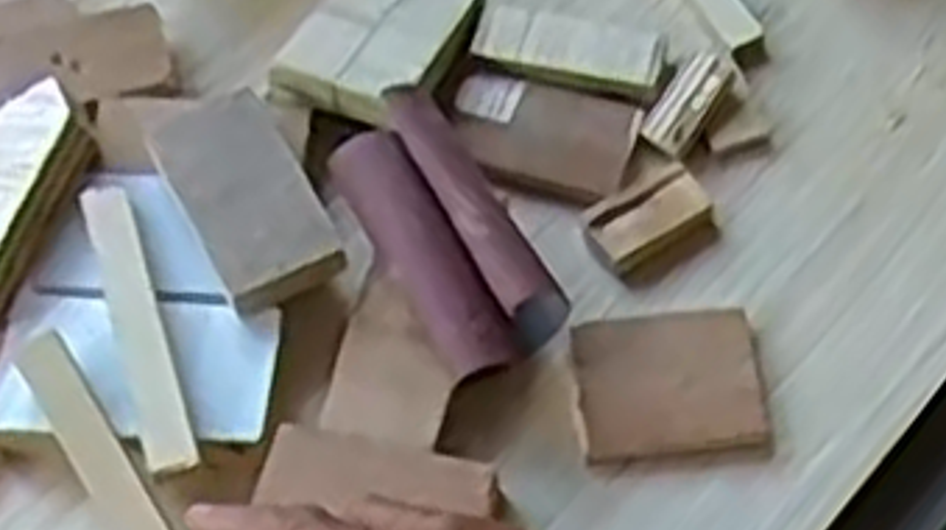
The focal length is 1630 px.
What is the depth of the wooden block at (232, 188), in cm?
56.8
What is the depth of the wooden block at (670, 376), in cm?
56.1
